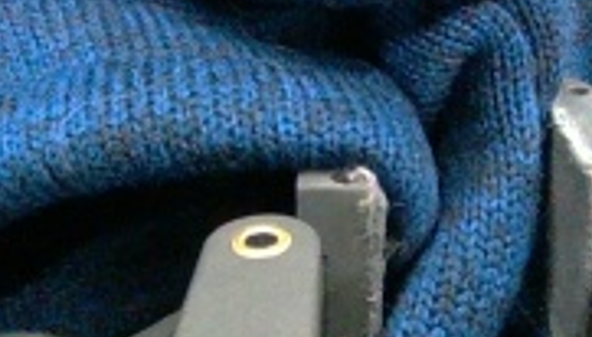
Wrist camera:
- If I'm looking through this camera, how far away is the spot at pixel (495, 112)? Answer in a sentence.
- The depth of the spot at pixel (495, 112) is 89mm.
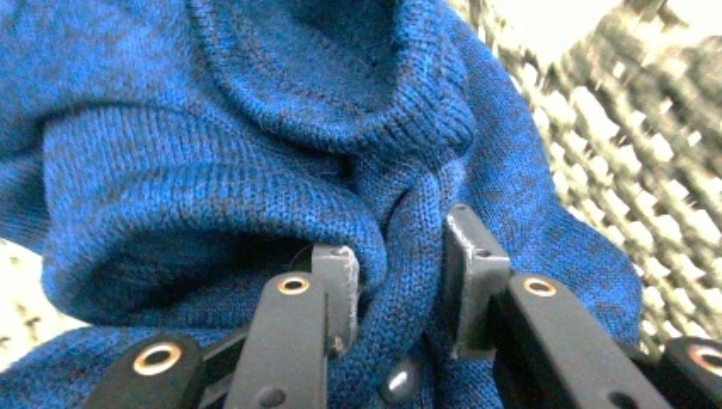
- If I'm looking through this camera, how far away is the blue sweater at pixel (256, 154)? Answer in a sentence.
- The depth of the blue sweater at pixel (256, 154) is 88mm.
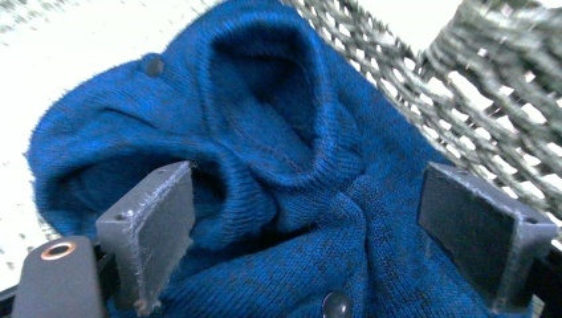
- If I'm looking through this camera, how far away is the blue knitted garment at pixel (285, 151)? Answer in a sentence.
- The depth of the blue knitted garment at pixel (285, 151) is 121mm.
